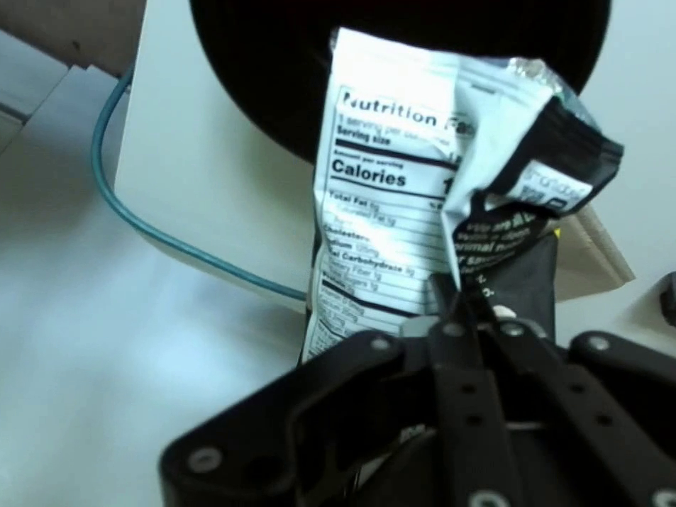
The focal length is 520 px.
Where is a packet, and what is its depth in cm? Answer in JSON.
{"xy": [467, 154], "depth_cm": 14.2}
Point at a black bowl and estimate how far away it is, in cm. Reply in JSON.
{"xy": [265, 34], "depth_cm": 27.1}
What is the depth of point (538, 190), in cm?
14.3
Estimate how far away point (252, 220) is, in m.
0.442
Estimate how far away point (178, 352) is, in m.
1.036
